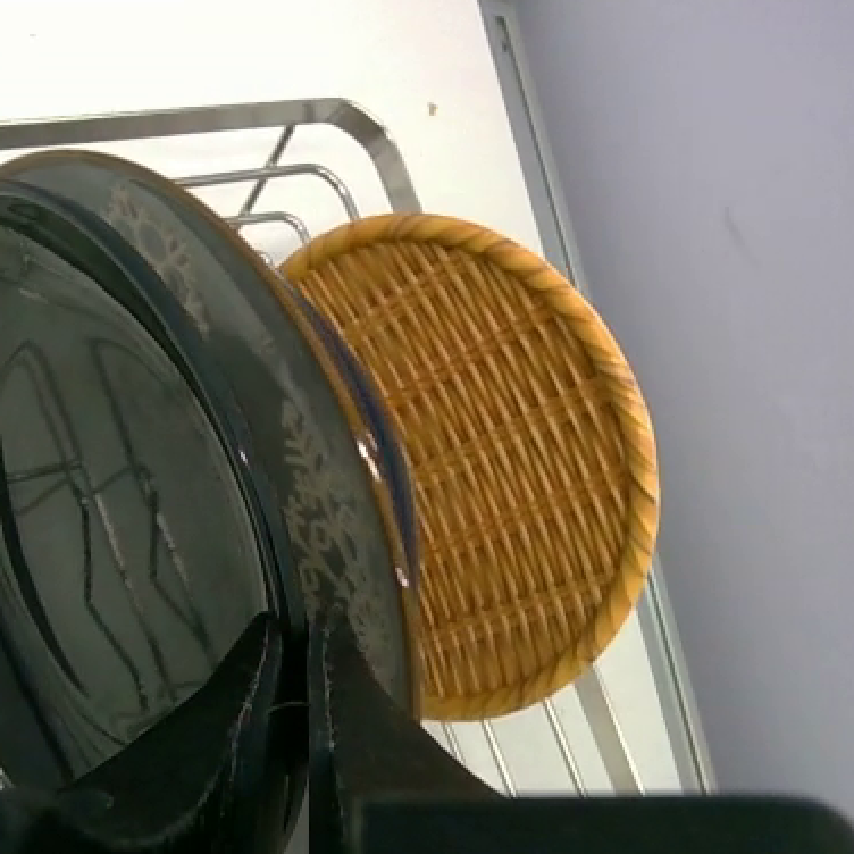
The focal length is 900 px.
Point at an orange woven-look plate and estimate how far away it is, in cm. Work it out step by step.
Pixel: (507, 387)
Edge pixels: (425, 215), (572, 679)
Apparent size = √((572 - 425)² + (679 - 215)²) = 487 px
True size ≈ 15.6 cm
Distance = focal length · true size / apparent size = 900 · 15.6 / 487 = 28.8 cm
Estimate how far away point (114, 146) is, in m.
0.394
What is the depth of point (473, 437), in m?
0.308
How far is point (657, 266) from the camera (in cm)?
52.6
